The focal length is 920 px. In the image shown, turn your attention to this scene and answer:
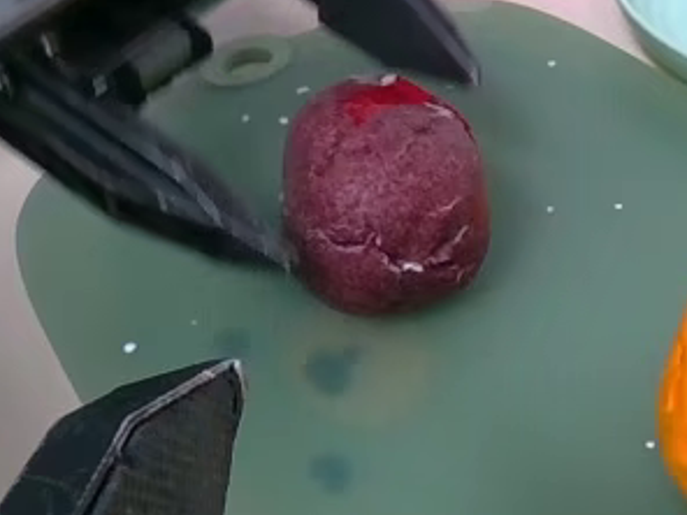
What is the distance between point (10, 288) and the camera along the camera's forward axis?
291 millimetres

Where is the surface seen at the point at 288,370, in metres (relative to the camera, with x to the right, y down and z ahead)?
(-0.014, 0.030, 0.243)

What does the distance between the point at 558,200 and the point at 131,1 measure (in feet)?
0.42

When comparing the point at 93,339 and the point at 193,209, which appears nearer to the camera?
the point at 193,209

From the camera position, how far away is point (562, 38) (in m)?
0.33

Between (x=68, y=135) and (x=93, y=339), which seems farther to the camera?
(x=93, y=339)

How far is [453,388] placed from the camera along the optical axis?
0.23 metres

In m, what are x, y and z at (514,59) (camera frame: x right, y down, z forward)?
(0.062, -0.071, 0.330)

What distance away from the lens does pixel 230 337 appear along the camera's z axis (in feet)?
0.84

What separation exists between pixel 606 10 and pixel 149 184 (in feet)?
0.71

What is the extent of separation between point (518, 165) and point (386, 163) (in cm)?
7.9

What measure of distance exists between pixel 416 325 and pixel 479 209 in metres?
0.04

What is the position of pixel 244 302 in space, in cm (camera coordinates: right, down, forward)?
(-2.7, 1.3, 26.4)

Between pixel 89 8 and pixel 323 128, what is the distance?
0.06 metres

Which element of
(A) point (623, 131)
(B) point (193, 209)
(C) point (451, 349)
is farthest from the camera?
(A) point (623, 131)

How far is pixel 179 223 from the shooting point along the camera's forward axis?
0.676 feet

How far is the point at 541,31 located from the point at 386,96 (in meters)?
0.13

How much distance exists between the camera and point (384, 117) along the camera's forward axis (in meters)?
0.23

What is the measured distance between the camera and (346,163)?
221mm

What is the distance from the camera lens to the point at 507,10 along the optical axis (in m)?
0.36

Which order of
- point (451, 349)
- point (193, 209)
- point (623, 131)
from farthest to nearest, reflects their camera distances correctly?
point (623, 131) > point (451, 349) > point (193, 209)

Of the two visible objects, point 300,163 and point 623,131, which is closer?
point 300,163

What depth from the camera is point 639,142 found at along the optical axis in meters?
0.28
